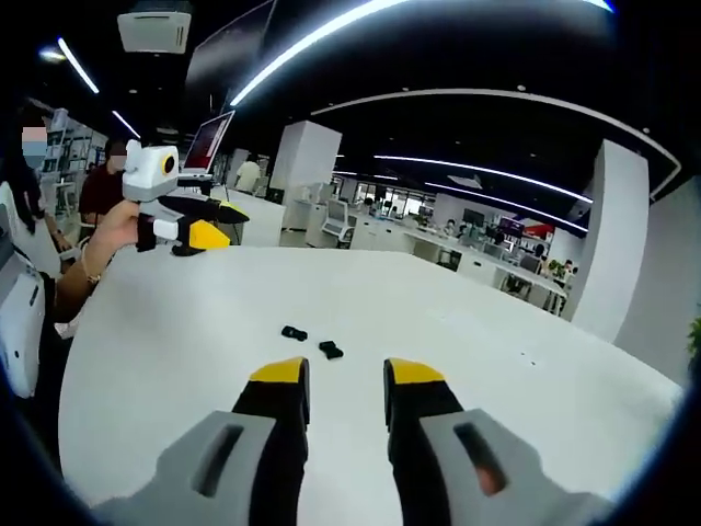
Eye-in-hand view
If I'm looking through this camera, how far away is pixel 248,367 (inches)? 8 in
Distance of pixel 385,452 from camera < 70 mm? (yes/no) no
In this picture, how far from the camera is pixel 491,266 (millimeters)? 2020 mm
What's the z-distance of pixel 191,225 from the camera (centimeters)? 21 cm
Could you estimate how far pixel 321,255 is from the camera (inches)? 29 in
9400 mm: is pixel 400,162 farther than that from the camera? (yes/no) no
